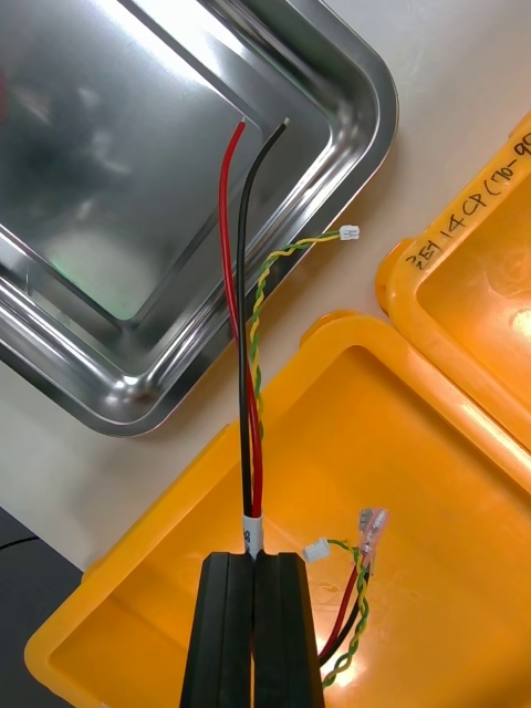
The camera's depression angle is 75°.
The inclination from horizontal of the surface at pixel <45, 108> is 0°.
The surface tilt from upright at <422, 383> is 89°.
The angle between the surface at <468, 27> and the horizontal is 0°.
